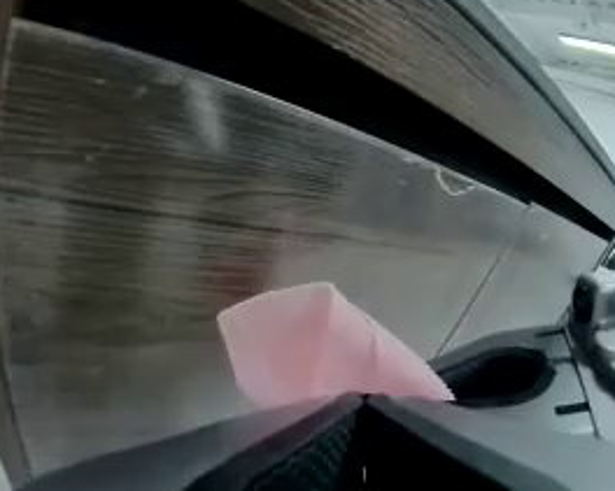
### Does point x=210, y=350 fall at a range of less than 0.4m from the camera?
A: Yes B: No
A

### Does point x=481, y=108 fall at a range of less than 0.1m from the camera?
A: No B: Yes
A

### Does point x=592, y=5 fall at a range of less than 1.2m from the camera?
A: Yes B: No
B

